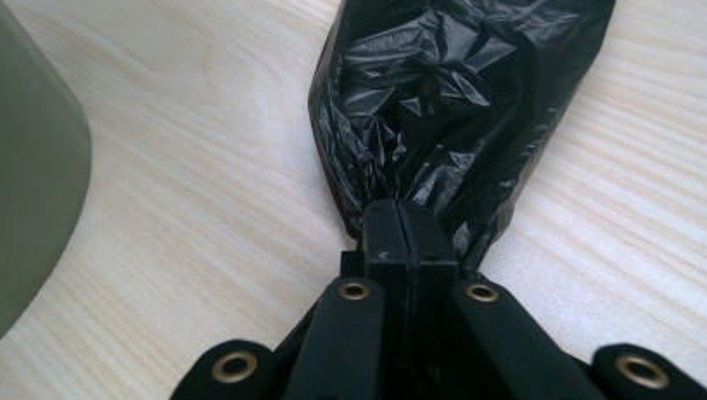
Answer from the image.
[INFO] deeper of point <116, 274> and point <102, 45>: point <102, 45>
[INFO] camera depth of point <292, 35> (centimeters): 16.3
[INFO] camera-to-point <388, 89> distance (centimeters): 11.6
